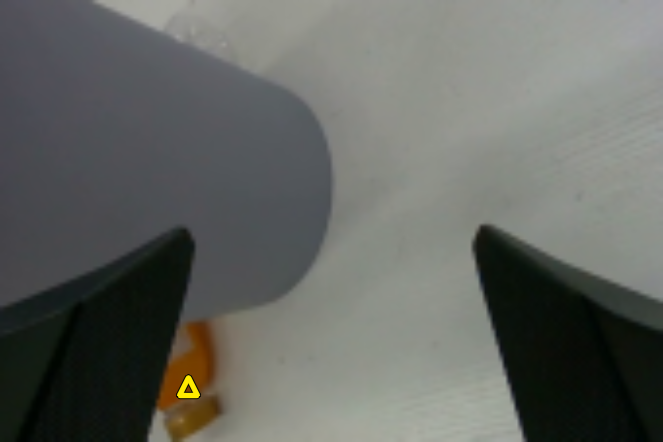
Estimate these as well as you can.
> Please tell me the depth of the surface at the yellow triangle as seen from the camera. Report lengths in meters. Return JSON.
{"answer_m": 0.389}
